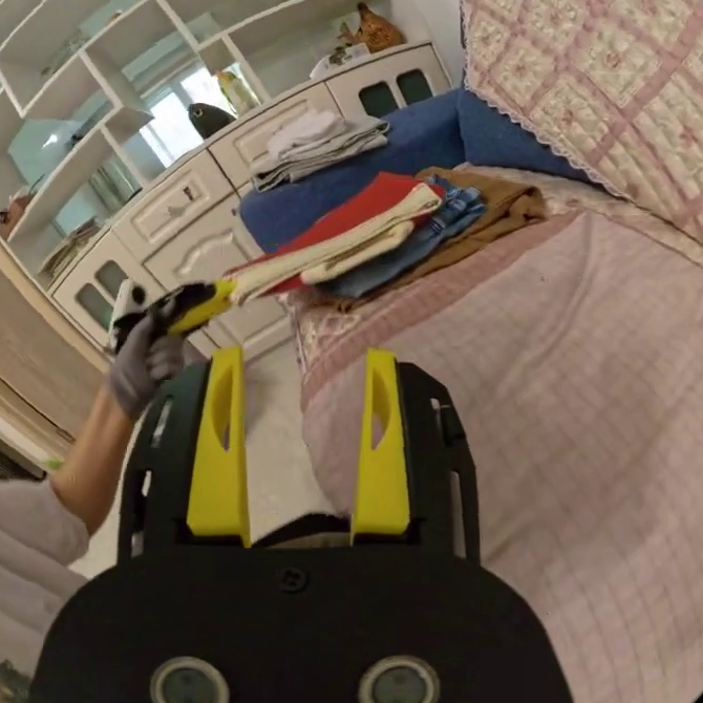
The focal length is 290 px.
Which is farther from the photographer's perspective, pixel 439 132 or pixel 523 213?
pixel 439 132

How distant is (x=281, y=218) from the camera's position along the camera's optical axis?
0.58m

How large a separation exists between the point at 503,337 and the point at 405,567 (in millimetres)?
249

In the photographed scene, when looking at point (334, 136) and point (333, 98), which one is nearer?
point (334, 136)

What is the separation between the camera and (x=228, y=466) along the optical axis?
0.07m

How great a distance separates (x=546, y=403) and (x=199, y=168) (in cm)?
98.9

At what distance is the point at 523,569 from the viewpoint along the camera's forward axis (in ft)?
0.44

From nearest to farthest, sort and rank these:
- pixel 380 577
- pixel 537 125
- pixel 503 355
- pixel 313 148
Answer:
pixel 380 577, pixel 503 355, pixel 537 125, pixel 313 148

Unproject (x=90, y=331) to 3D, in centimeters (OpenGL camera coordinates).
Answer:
(-106.9, 8.6, -90.7)

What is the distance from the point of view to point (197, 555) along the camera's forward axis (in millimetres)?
43

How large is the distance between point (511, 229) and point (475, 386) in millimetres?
250

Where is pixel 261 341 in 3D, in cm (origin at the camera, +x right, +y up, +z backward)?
(-36.3, 4.1, -115.2)

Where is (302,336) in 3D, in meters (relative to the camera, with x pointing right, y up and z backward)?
(-0.075, 0.024, -0.449)

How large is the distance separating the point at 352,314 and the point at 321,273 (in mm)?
73

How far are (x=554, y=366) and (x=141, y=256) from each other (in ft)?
3.68

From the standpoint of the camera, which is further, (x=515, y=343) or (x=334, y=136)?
(x=334, y=136)

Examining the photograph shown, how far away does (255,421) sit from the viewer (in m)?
1.09

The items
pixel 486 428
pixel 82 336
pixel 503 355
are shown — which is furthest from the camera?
pixel 82 336

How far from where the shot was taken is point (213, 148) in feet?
2.27

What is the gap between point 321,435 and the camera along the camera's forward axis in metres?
0.30

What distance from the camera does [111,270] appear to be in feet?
2.63

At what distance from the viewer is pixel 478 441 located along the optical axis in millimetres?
204
